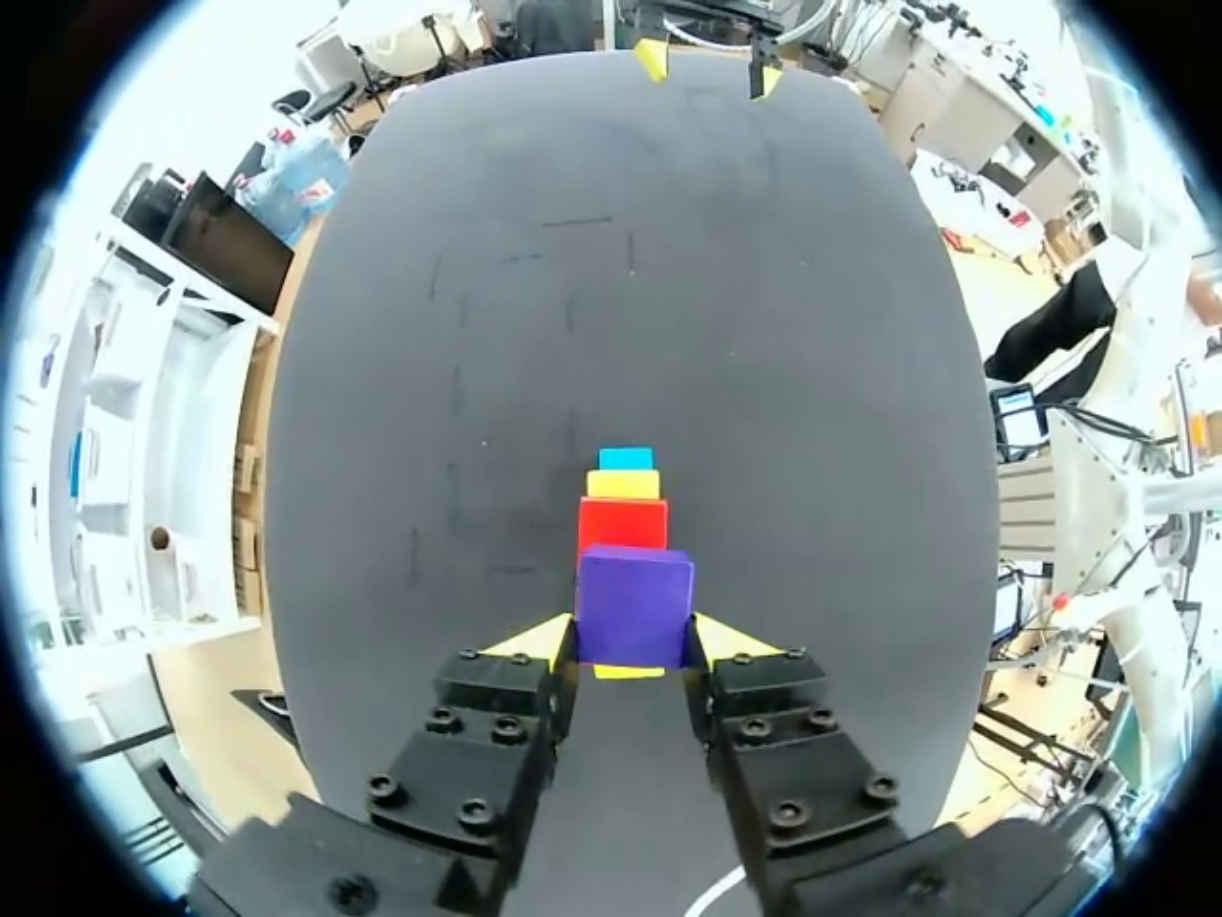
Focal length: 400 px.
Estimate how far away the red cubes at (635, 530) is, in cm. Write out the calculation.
Real size ≈ 3.0 cm
Edge pixels: (579, 530), (667, 530)
Size in the image = 667 - 579 = 88 px
Distance = focal length × real size / size in the image = 400 × 3.0 / 88 = 13.6 cm
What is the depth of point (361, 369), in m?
0.270
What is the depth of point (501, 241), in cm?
28.3
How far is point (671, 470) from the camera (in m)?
0.260
